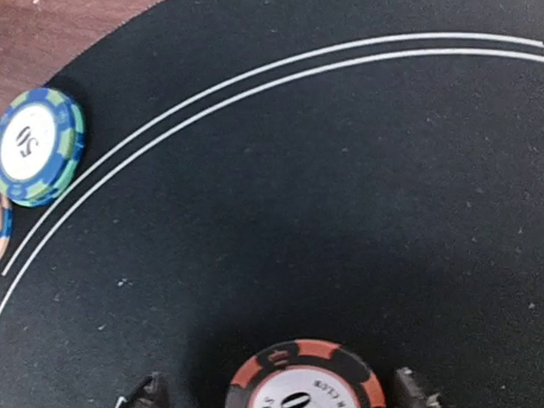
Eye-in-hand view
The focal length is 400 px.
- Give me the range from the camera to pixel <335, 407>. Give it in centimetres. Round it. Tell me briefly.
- Somewhere near 9 cm.
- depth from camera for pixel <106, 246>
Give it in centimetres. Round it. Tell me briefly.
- Pixel <106, 246> sits about 12 cm away.
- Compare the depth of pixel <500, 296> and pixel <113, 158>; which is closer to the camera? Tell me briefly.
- Going with pixel <500, 296>.
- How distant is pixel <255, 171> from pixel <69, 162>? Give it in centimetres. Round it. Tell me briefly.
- Around 6 cm, point to point.
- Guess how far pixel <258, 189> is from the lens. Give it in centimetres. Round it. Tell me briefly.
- Roughly 11 cm from the viewpoint.
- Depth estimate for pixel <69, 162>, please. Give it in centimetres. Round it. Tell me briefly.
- Around 12 cm.
